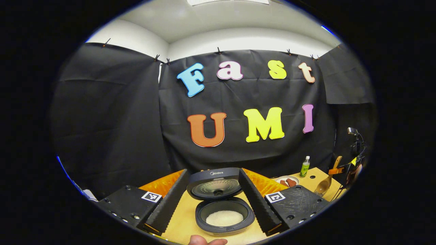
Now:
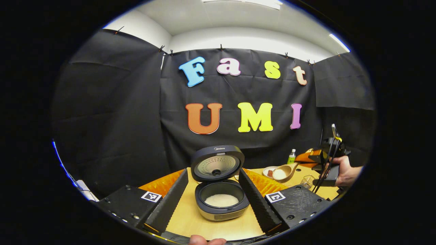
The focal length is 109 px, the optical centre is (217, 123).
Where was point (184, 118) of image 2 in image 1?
[186, 131]
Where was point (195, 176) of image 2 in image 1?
[194, 196]
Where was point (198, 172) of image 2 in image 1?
[198, 192]
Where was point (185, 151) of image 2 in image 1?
[190, 164]
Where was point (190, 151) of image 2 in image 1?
[195, 165]
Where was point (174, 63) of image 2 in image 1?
[172, 72]
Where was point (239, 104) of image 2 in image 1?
[245, 112]
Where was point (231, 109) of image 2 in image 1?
[236, 118]
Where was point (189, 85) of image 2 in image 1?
[189, 95]
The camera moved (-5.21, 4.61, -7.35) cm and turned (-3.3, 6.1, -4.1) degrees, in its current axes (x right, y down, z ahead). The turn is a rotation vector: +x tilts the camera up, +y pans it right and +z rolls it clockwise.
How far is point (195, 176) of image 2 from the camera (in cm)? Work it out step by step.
In image 1: (194, 196)
Lens distortion: too large to triangulate
Estimated depth ≈ 40.0 cm
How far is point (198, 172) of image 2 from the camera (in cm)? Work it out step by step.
In image 1: (198, 192)
Lens distortion: too large to triangulate
Estimated depth ≈ 40.4 cm
